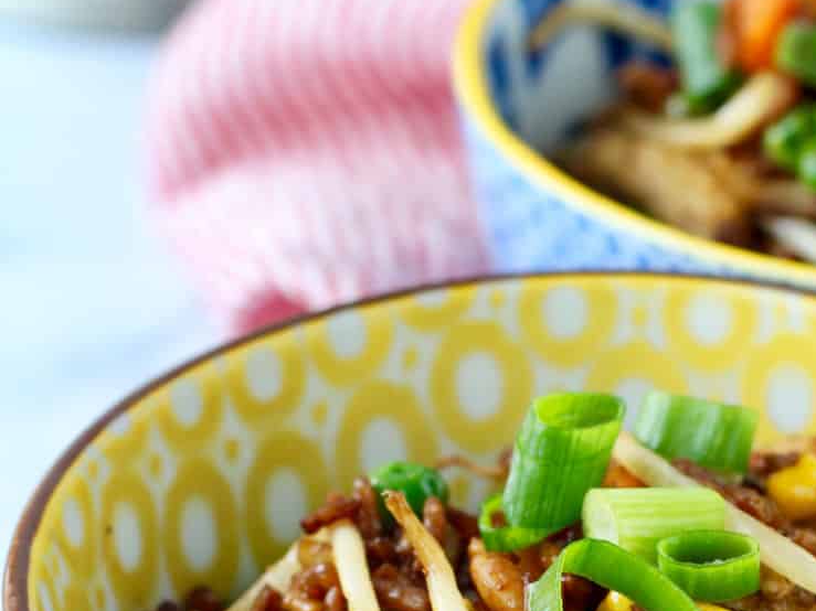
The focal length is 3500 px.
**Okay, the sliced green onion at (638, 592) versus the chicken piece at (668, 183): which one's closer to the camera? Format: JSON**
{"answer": "sliced green onion"}

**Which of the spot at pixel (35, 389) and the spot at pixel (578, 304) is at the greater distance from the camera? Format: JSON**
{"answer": "spot at pixel (35, 389)"}

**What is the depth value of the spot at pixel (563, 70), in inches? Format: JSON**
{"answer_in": 23.0}

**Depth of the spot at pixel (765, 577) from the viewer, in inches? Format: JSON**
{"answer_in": 16.1}

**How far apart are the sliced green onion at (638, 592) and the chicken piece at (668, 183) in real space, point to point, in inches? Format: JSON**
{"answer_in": 6.4}

